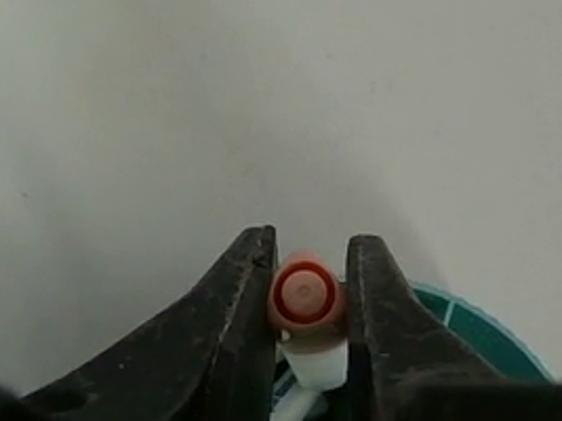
In this image, the depth of point (163, 45) is roughly 0.31 m.
From the camera's viewpoint, the farther of point (531, 259) and point (64, 339) is point (531, 259).
The estimated distance from point (293, 76) to point (99, 116) is 0.08 m.
Point (144, 337) lies at roughly 0.10 m from the camera.
Point (99, 116) appears at a camera distance of 0.30 m.
